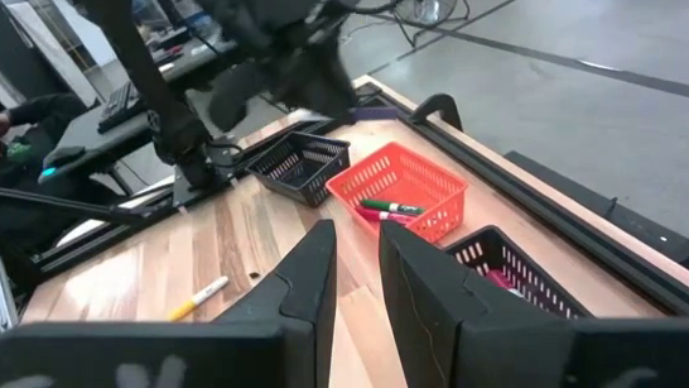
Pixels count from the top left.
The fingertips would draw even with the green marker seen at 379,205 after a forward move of 37.1 cm.
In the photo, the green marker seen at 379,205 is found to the right of the gripper.
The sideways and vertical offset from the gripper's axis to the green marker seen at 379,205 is 6.9 cm to the right and 17.7 cm down.
